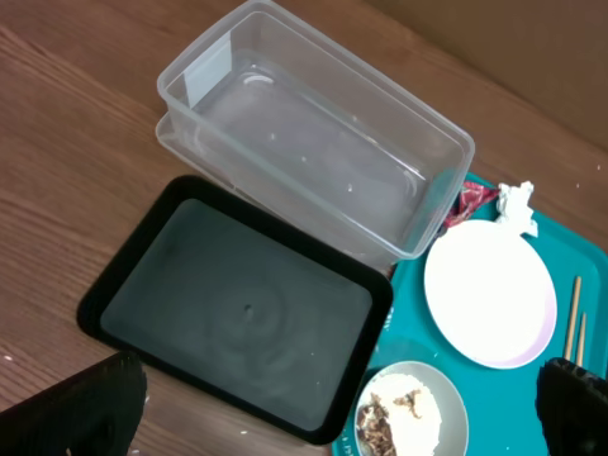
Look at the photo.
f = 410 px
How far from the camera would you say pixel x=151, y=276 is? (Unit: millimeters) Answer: 440 millimeters
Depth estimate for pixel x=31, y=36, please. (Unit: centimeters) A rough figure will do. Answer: 52 centimeters
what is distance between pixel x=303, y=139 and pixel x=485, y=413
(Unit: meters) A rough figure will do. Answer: 0.40 meters
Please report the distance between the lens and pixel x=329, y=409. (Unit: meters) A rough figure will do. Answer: 0.42 meters
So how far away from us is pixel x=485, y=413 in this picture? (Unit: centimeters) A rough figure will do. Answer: 45 centimeters
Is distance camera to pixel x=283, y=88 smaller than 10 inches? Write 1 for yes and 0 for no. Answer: 0
